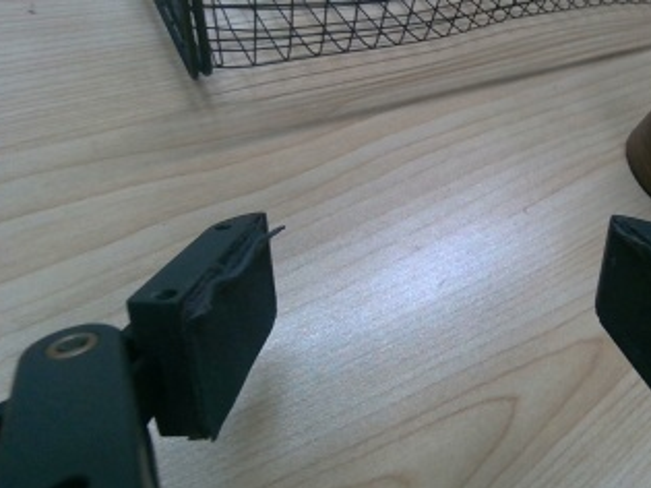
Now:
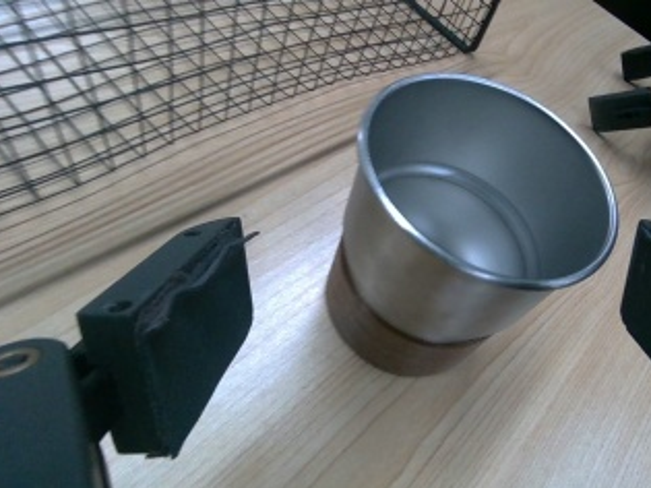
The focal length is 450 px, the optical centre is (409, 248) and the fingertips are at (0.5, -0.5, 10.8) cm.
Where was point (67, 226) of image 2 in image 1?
[433, 65]
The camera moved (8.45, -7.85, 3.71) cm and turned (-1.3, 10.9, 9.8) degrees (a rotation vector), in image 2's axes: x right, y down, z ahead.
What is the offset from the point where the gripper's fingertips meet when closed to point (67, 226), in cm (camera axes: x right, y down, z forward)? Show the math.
In image 1: (433, 65)
Lens distortion: small
Corrected for the turn = (433, 65) rotated by (1.3, -10.9, -9.8) degrees = (314, 56)
Disparity in x = 314 - 67 = 247 px
Pixels from centre = 314 - 409 = -95 px
Depth = (focal length × move right - pixels from centre × move ahead) / disparity = (450 × 8.45 - (-95) × 3.71) / 247 = (3802.5 - (-352.45)) / 247 = 4154.95 / 247 = 16.8 cm
Right of the camera = (x - centre x) × depth / focal length = (67 - 409) × 16.8 / 450 = -12.8 cm
Down from the camera = (y - centre y) × depth / focal length = (226 - 248) × 16.8 / 450 = -0.8 cm
Offset = (right, down, depth) - fingertips = (-12.8, -0.8, 16.8) - (0.5, -0.5, 10.8) = (-13.3, -0.3, 6.0) cm
Would closing now pinch that exact spot? no
